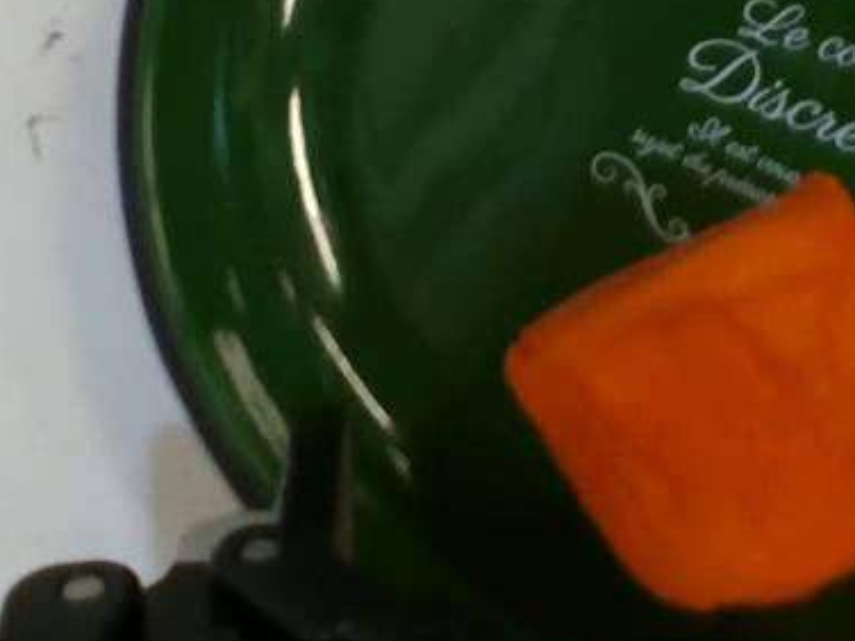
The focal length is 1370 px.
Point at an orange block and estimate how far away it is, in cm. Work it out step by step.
Pixel: (737, 401)
Edges: (666, 254), (831, 580)
Span in pixels = √((831 − 666)² + (580 − 254)²) = 365 px
Physical span ≈ 5.0 cm
Distance = focal length × physical span / span in pixels = 1370 × 5.0 / 365 = 18.8 cm
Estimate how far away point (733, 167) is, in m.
0.248
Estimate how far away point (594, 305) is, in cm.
20.2
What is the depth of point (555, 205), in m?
0.254
